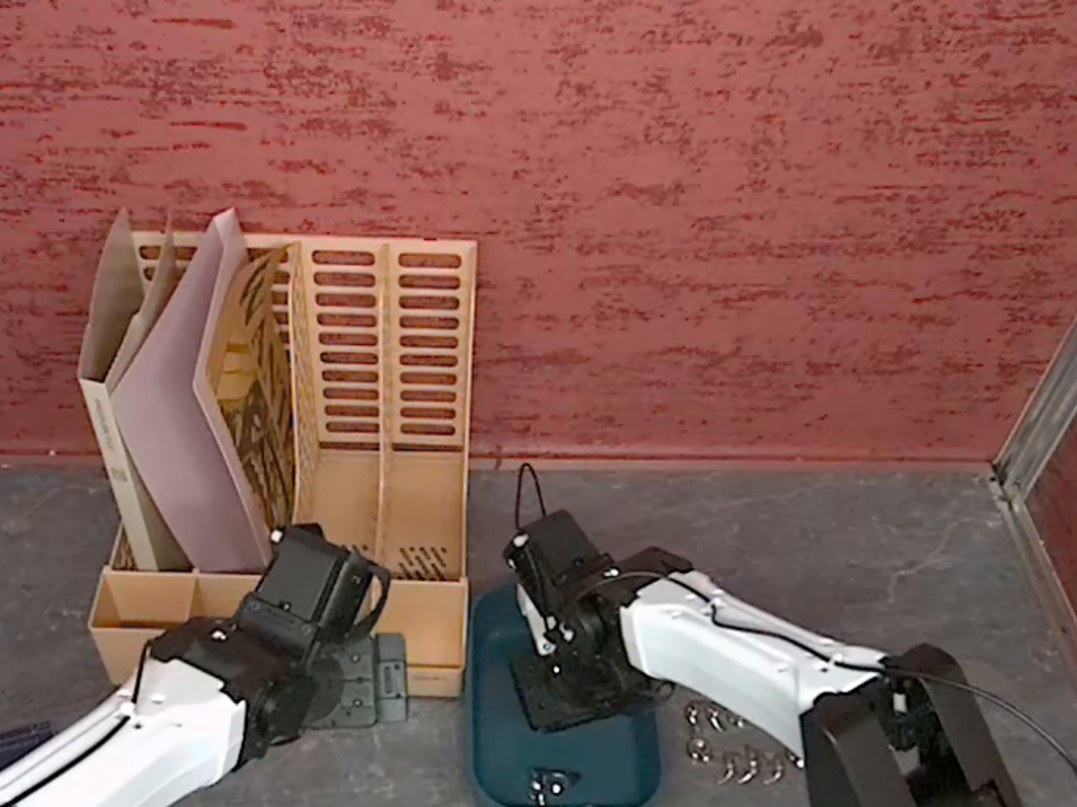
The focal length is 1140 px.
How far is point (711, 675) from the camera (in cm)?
68.9
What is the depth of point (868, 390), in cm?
119.4
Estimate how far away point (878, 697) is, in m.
0.61
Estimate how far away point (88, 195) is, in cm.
101.7
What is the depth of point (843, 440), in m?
1.25
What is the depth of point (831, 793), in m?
0.59
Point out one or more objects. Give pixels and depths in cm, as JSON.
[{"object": "patterned gold black booklet", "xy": [256, 372], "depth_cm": 103.3}, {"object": "beige plastic file organizer", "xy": [341, 374], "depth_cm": 117.8}, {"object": "pink paper folder", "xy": [201, 489], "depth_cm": 102.4}, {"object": "pile of silver wing nuts", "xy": [540, 785], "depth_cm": 97.9}, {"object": "brown cardboard folder", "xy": [124, 291], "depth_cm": 98.5}]
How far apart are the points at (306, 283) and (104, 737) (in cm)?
62.7
